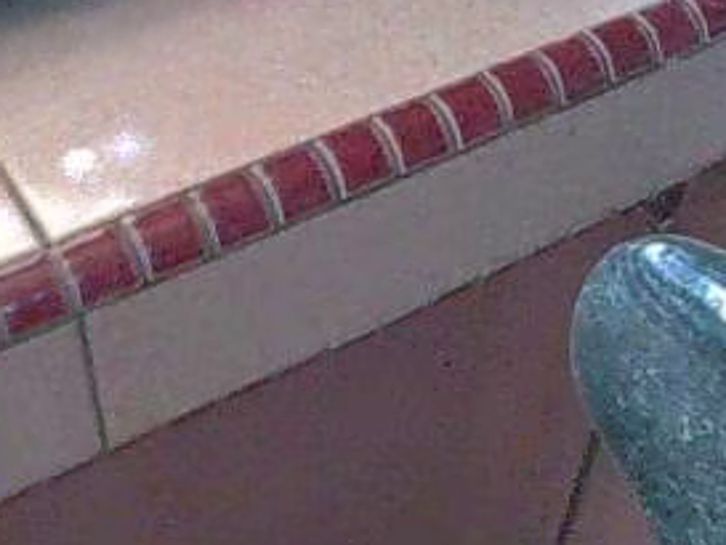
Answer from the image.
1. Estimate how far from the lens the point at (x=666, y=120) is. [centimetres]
approx. 36.2 centimetres
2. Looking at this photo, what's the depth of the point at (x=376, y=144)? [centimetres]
approx. 29.7 centimetres
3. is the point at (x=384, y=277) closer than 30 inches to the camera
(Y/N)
Y
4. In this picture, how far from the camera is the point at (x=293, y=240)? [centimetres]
approx. 28.9 centimetres
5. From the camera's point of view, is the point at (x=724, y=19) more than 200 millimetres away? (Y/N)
Y
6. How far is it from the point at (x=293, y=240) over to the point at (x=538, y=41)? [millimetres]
approx. 102 millimetres
